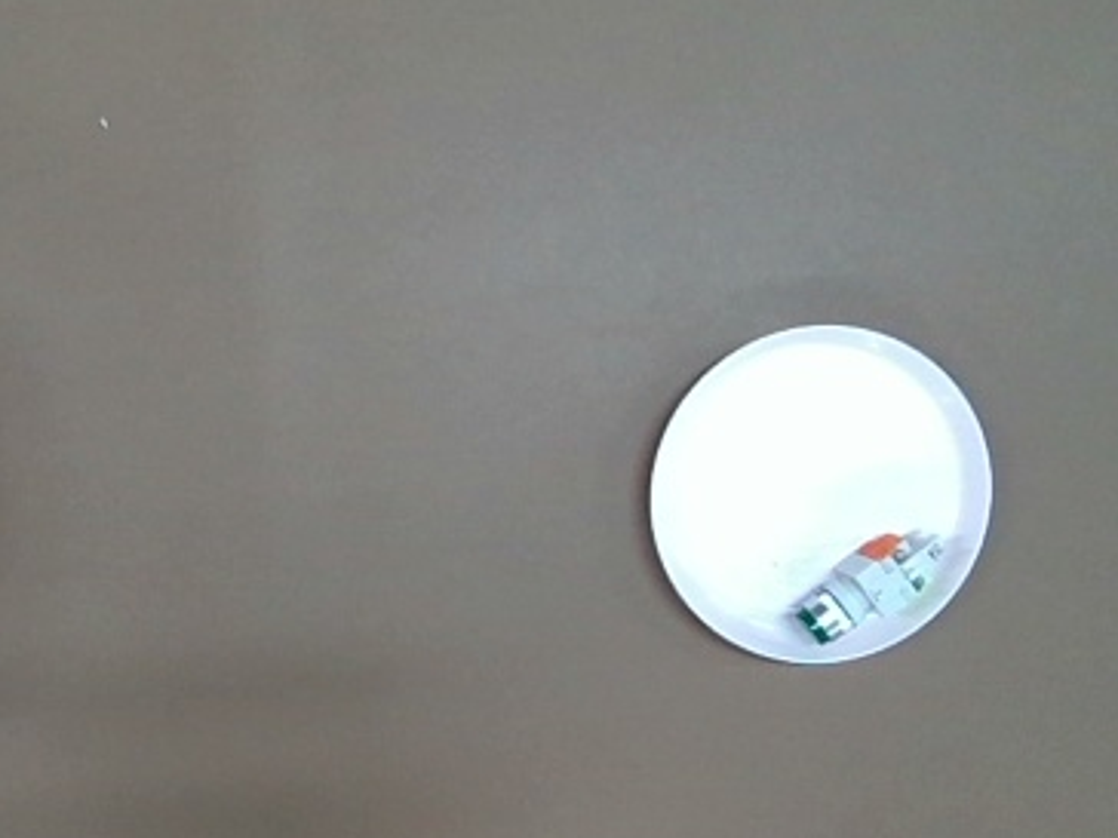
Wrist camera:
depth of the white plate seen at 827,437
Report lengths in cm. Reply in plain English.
In this image, the depth of the white plate seen at 827,437 is roughly 65.4 centimeters.
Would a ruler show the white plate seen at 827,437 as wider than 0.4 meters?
no
